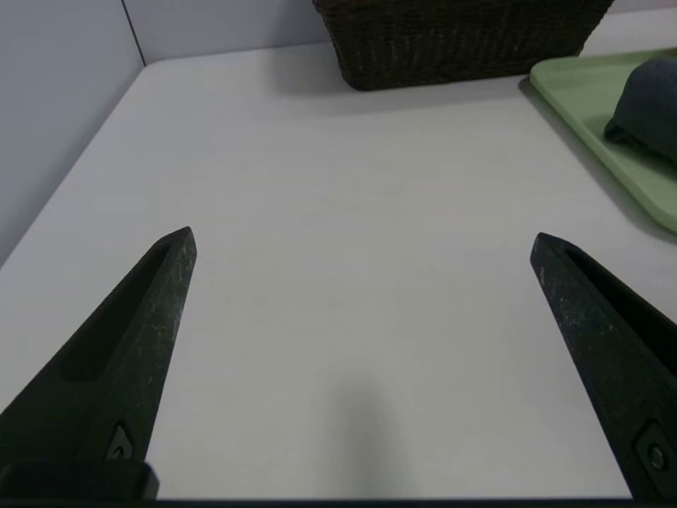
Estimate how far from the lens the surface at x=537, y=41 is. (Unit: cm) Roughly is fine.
43
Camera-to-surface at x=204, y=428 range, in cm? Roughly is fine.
21
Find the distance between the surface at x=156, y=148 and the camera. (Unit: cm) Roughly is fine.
41
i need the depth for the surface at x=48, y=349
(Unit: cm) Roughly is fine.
25
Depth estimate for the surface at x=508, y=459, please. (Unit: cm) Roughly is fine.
19
